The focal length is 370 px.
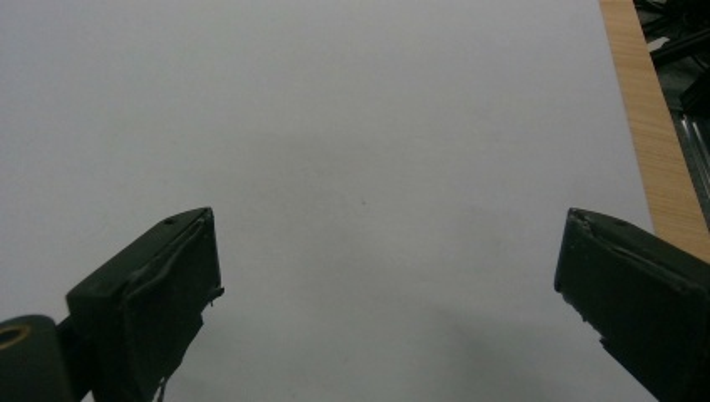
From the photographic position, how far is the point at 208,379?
0.360ft

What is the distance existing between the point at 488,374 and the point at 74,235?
153mm

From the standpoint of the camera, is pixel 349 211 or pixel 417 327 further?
pixel 349 211

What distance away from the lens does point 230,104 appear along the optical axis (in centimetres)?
17.2

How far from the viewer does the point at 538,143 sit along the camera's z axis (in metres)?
0.168

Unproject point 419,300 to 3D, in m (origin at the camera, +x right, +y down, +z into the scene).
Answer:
(0.023, 0.035, 0.126)

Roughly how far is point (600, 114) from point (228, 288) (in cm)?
18.9

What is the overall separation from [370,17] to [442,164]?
0.375 feet

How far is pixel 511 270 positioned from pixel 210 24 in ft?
0.665

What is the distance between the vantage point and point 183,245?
72 mm

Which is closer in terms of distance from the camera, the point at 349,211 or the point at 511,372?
the point at 511,372

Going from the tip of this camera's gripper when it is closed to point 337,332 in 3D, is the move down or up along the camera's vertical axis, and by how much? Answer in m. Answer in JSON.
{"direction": "down", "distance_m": 0.037}

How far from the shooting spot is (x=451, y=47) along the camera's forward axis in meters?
0.204

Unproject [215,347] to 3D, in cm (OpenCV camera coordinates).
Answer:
(-4.4, 4.7, 11.5)

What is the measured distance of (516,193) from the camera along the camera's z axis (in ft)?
0.499

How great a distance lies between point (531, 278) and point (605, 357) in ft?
0.105

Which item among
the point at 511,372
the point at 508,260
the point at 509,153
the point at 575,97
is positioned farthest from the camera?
the point at 575,97

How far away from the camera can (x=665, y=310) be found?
6.3 centimetres

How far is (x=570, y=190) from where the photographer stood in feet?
0.507

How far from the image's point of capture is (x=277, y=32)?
205 mm

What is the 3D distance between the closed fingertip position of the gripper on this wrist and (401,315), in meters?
0.035

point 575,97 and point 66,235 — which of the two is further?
point 575,97

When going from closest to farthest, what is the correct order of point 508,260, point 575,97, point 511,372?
point 511,372 → point 508,260 → point 575,97

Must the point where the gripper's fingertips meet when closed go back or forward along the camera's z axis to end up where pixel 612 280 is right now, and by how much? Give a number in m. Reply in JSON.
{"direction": "back", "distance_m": 0.039}

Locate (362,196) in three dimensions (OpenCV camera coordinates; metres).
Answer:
(0.003, -0.002, 0.147)

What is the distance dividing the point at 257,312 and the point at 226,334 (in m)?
0.011

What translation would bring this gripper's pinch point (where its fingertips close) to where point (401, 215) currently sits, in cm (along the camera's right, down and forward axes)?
(1.0, -0.1, 3.1)
